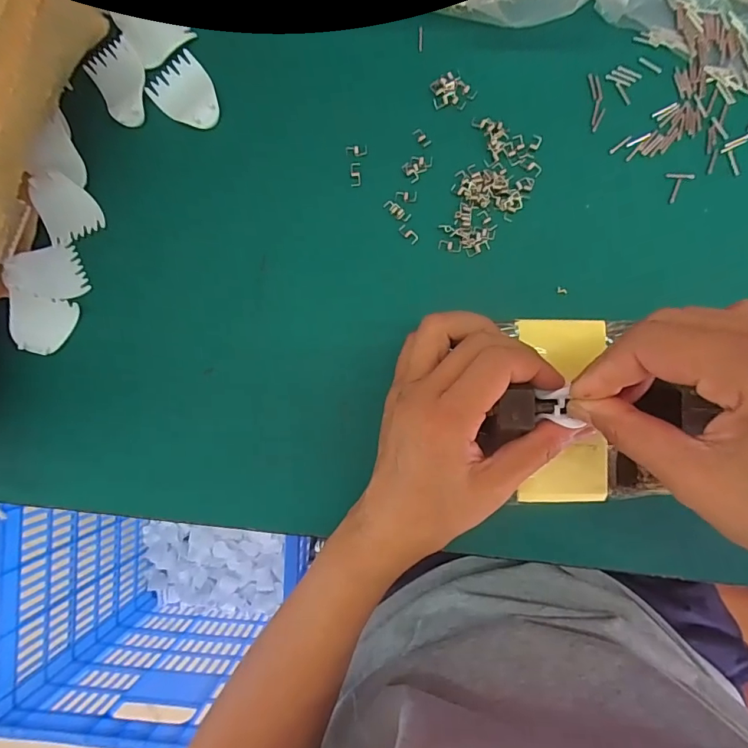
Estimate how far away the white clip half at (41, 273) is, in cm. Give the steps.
Endpoints: (2, 274), (85, 274)
Physical span ≈ 5.6 cm
Apparent span = 85 - 2 = 83 px
Focal length ≈ 450 px
Depth = focal length * physical span / apparent span = 450 * 5.6 / 83 = 30.4 cm
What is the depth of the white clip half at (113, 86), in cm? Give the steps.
Endpoints: (100, 49), (143, 124)
Physical span ≈ 5.9 cm
Apparent span = sqrt((143 - 100)^2 + (124 - 49)^2) = 86 px
Depth = focal length * physical span / apparent span = 450 * 5.9 / 86 = 30.9 cm
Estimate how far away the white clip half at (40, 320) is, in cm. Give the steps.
Endpoints: (8, 320), (78, 320)
Physical span ≈ 4.7 cm
Apparent span = 78 - 8 = 70 px
Depth = focal length * physical span / apparent span = 450 * 4.7 / 70 = 30.2 cm
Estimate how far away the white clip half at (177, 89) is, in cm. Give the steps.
Endpoints: (162, 70), (215, 126)
Physical span ≈ 5.2 cm
Apparent span = sqrt((215 - 162)^2 + (126 - 70)^2) = 77 px
Depth = focal length * physical span / apparent span = 450 * 5.2 / 77 = 30.4 cm
